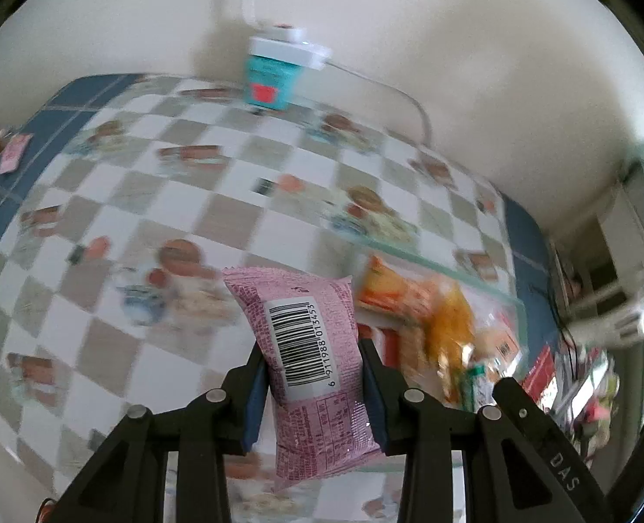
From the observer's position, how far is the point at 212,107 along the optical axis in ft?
1.19

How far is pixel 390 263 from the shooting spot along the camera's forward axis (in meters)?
0.30

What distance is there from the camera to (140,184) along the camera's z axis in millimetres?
267

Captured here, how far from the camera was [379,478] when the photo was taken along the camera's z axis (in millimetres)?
198

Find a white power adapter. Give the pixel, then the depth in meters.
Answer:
(281,49), 0.300 meters

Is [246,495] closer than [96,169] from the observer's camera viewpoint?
Yes

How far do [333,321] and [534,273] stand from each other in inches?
20.87

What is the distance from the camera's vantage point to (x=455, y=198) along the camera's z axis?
1.382 feet

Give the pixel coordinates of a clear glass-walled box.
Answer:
(444, 270)

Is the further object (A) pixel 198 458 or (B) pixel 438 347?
(B) pixel 438 347

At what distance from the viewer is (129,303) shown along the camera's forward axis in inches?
8.24

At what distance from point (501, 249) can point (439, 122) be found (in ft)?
0.85

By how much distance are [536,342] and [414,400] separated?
0.45 meters

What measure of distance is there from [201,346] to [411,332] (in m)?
0.19

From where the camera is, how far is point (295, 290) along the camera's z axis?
0.358 ft

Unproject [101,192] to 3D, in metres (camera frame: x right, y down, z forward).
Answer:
(-0.277, -0.093, 0.246)

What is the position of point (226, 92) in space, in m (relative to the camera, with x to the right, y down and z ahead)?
(-0.167, -0.308, 0.389)

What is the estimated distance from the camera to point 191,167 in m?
0.30

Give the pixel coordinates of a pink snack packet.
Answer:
(308, 357)
